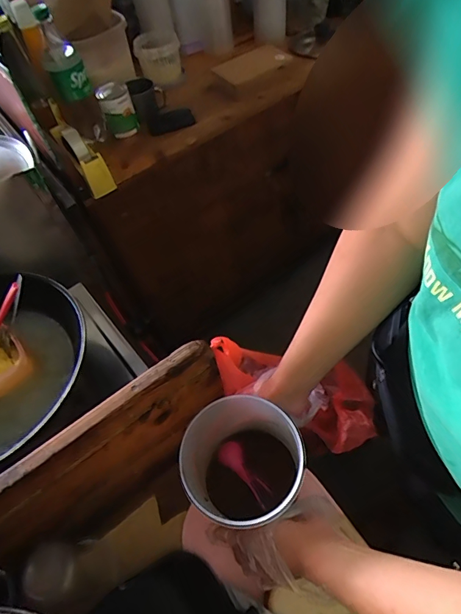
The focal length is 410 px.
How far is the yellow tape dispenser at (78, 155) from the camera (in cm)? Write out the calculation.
Endpoints: (48, 100), (110, 193)
Physical span ≈ 24.7 cm
Span in pixels = √((110 - 48)² + (193 - 100)²) = 112 px
Depth = focal length × physical span / span in pixels = 410 × 24.7 / 112 = 90.4 cm
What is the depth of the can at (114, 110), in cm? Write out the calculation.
Endpoints: (108, 82), (129, 137)
Physical span ≈ 14.0 cm
Span in pixels = √((129 - 108)² + (137 - 82)²) = 59 px
Depth = focal length × physical span / span in pixels = 410 × 14.0 / 59 = 97.3 cm
